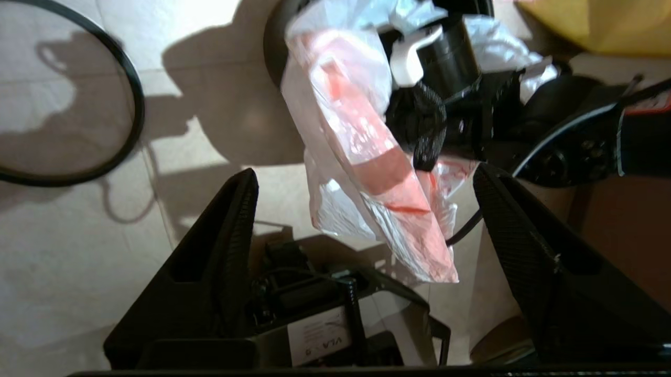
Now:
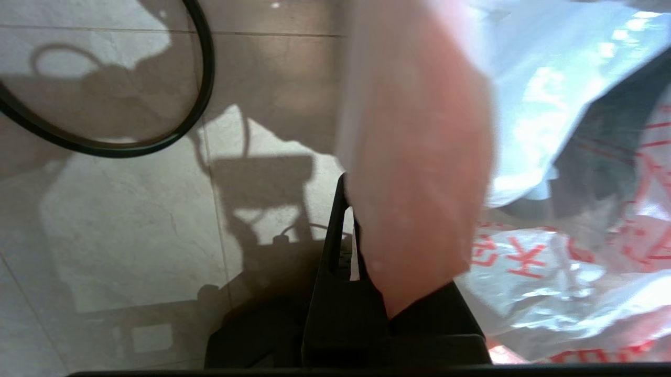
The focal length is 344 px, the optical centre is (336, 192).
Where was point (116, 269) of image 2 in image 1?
[75, 294]
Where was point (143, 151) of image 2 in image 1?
[89, 177]
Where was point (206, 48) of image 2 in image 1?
[134, 84]
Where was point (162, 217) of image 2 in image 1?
[114, 235]
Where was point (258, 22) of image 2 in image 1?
[174, 59]
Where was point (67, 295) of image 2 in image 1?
[27, 329]
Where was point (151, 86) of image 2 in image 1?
[90, 121]
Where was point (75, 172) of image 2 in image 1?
[26, 205]
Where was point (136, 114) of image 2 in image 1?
[79, 147]
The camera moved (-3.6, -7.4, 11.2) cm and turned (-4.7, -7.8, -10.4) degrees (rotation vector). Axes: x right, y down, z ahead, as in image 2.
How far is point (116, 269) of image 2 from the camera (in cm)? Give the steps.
Match in image 1: (75, 294)
Lens distortion: small
With the camera's turn undone = (75, 294) rotated by (4.7, 7.8, 10.4) degrees = (135, 217)
Disparity in y = 217 − 269 = -52 px
Pixels from centre = 217 − 192 = 25 px
Depth = (focal length × move down − pixels from centre × move ahead) / disparity = (344 × (-7.4) − 25 × 11.2) / (-52) = (-2545.6 − 280) / (-52) = -2825.6 / (-52) = 54.3 cm
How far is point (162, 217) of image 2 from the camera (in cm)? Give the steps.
Match in image 1: (114, 235)
Lens distortion: small
With the camera's turn undone = (114, 235) rotated by (4.7, 7.8, 10.4) degrees = (174, 171)
Disparity in y = 171 − 217 = -46 px
Pixels from centre = 171 − 192 = -21 px
Depth = (focal length × move down − pixels from centre × move ahead) / disparity = (344 × (-7.4) − (-21) × 11.2) / (-46) = (-2545.6 − (-235.2)) / (-46) = -2310.4 / (-46) = 50.2 cm
